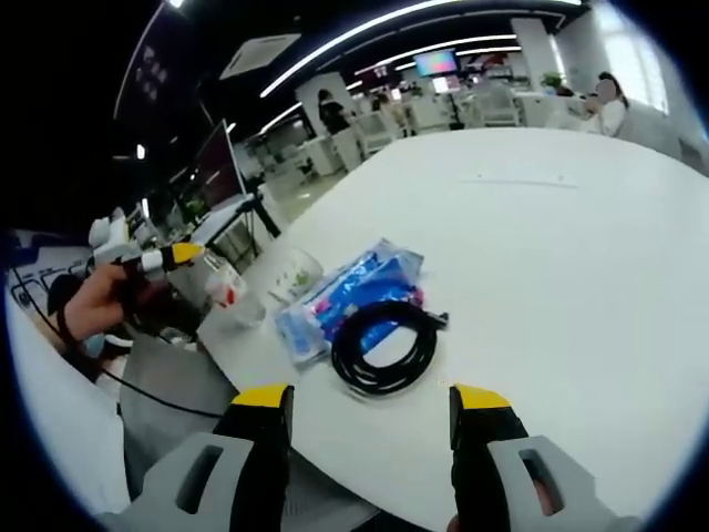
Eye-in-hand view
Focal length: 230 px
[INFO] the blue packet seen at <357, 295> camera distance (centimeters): 29
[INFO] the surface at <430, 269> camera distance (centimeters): 32
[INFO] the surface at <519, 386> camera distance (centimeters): 16
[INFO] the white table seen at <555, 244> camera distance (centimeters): 25
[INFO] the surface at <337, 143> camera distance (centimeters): 316
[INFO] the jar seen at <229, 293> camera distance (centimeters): 33
